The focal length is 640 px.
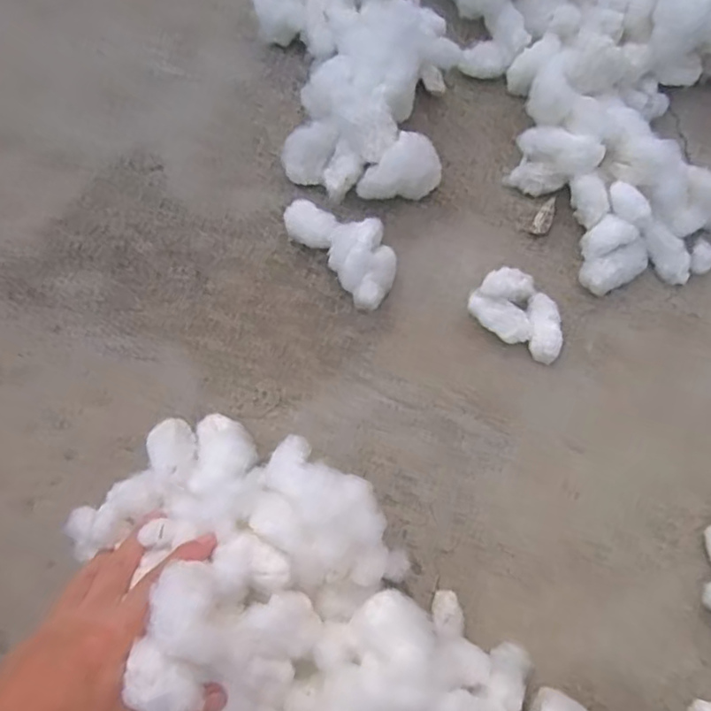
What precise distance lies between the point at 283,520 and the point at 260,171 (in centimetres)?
31.4

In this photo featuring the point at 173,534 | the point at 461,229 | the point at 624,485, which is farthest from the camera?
the point at 461,229

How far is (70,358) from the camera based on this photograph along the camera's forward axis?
1.698 ft

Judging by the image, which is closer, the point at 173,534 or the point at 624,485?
the point at 173,534

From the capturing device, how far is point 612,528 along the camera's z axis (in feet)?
1.593

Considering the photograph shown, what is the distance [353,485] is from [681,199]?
0.355m

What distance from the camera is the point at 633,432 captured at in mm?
505

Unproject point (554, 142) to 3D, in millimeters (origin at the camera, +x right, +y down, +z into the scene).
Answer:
(167, -178, 533)

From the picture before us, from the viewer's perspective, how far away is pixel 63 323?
52.6cm

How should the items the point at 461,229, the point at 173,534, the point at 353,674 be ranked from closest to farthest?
the point at 353,674
the point at 173,534
the point at 461,229

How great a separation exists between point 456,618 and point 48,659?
0.263 m

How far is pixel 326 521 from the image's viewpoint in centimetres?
41.8

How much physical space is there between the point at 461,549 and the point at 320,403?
0.156 metres

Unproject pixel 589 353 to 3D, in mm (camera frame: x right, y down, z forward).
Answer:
(191, -2, 520)

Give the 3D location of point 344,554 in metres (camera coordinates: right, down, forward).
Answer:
(-0.007, 0.131, 0.416)

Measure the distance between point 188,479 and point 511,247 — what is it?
326 mm

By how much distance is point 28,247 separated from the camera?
1.790 ft

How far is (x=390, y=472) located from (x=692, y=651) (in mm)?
255

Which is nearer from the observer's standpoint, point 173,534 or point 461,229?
point 173,534

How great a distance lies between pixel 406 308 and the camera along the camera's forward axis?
53.1cm

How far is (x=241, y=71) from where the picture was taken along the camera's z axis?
0.598 metres

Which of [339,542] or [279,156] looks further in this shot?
[279,156]

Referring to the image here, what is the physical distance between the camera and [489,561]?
478 millimetres
